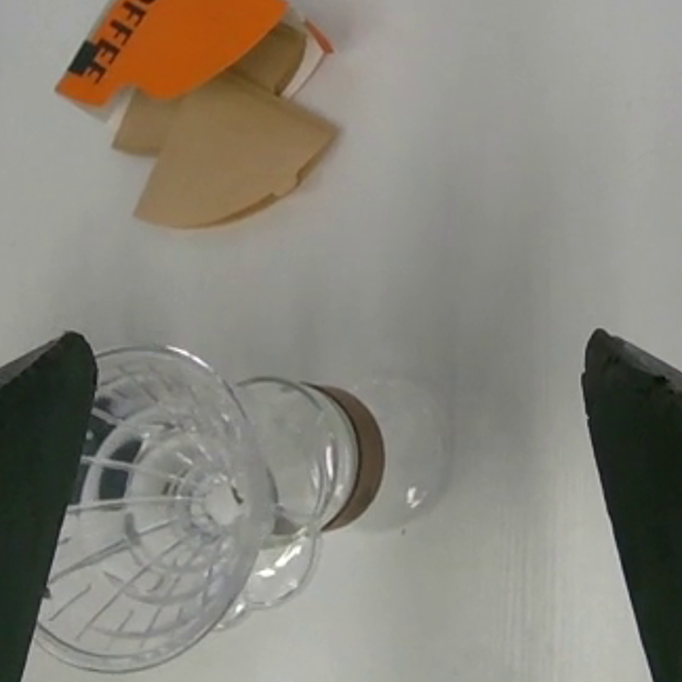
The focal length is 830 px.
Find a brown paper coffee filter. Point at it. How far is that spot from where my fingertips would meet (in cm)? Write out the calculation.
Where the fingertips would meet: pixel (339, 352), depth: about 14.9 cm
Brown paper coffee filter: pixel (241, 148), depth: about 53.8 cm
Forward = object depth - fingertip depth = 53.8 - 14.9 = 38.9 cm
Right of the fingertips: about -7.4 cm
Down from the fingertips: about -8.0 cm
Distance = sqrt(forward^2 + right^2 + down^2) = sqrt(38.9^2 + (-7.4)^2 + (-8.0)^2) = 40.4 cm
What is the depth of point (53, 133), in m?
0.626
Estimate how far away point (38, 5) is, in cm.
66.2
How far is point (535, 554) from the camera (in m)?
0.427
